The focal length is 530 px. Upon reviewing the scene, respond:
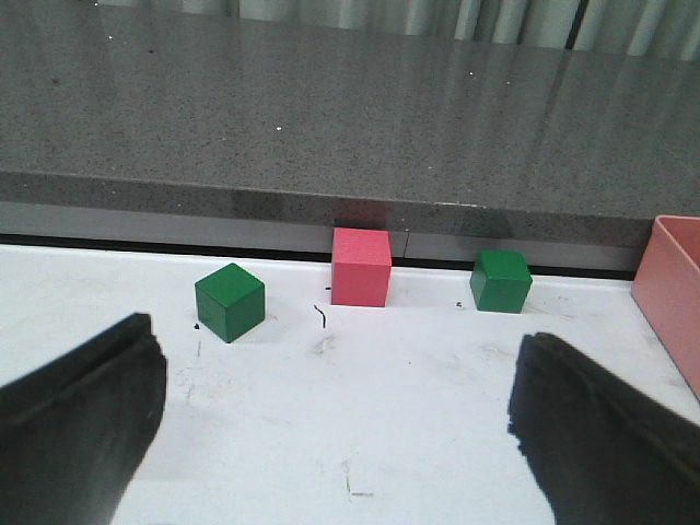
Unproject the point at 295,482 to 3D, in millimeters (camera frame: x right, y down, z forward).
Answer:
(-42, 187, 412)

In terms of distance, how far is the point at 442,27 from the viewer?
110.4 centimetres

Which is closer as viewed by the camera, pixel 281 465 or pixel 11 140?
pixel 281 465

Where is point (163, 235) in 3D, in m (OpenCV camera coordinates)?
(-0.213, -0.003, 0.613)

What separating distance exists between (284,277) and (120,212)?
192mm

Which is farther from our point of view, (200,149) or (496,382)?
(200,149)

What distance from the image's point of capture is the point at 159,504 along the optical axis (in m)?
0.389

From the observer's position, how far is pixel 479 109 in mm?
800

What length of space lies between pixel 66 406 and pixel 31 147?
62.1 centimetres

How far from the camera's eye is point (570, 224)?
0.598 metres

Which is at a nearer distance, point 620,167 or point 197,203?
point 197,203

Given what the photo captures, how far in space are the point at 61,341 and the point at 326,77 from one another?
547mm

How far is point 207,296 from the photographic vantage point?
50.3 centimetres

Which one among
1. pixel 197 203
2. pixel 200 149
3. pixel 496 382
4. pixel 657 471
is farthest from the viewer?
pixel 200 149

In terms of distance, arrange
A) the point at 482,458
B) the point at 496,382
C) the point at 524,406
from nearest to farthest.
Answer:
the point at 524,406, the point at 482,458, the point at 496,382

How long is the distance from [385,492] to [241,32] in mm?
846

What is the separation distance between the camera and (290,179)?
0.590m

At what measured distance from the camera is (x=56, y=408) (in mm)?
71

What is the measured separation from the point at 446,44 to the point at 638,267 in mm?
606

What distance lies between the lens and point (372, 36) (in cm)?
105.2

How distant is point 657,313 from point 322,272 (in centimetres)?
36.2

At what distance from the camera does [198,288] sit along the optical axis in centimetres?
50.9

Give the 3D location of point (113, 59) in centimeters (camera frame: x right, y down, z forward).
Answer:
(-36.1, -27.1, 82.3)
